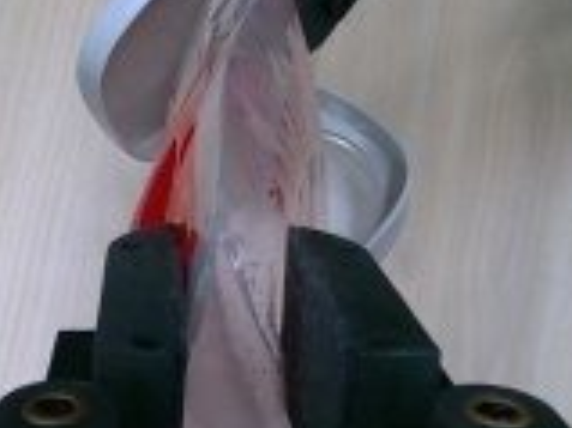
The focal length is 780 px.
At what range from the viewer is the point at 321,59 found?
1.427 ft

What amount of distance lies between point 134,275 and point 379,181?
0.734ft

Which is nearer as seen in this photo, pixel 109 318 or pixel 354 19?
pixel 109 318

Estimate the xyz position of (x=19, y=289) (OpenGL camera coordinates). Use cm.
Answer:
(-14.3, -4.0, -40.4)

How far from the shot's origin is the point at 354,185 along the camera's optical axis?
0.321 metres

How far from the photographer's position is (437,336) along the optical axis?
38.1cm

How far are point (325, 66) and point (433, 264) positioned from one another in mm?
122

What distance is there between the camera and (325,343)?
0.088 meters

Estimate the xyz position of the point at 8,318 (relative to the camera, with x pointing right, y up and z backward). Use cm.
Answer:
(-14.8, -5.5, -39.8)

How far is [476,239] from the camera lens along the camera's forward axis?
0.396 meters

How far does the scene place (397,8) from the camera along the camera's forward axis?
0.442 meters

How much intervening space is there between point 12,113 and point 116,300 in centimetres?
38.4

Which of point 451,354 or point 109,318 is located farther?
point 451,354

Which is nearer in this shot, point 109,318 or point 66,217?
point 109,318

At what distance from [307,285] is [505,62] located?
13.98 inches

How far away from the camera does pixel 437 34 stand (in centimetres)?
43.5

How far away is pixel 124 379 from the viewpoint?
0.257 ft
